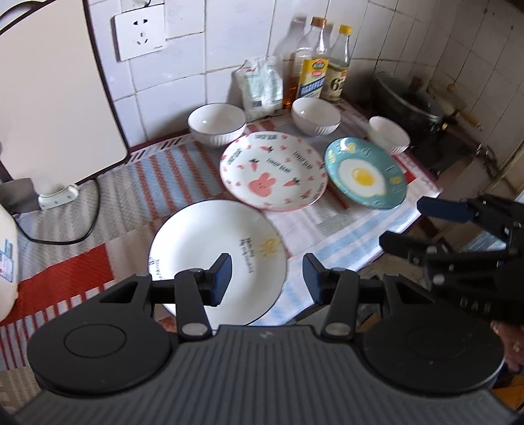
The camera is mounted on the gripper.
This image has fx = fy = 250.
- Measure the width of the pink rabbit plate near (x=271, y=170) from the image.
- Approx. 199 millimetres.
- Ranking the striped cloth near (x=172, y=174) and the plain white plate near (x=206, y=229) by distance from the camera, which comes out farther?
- The striped cloth.
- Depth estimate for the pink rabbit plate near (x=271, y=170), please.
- Approx. 474 millimetres.
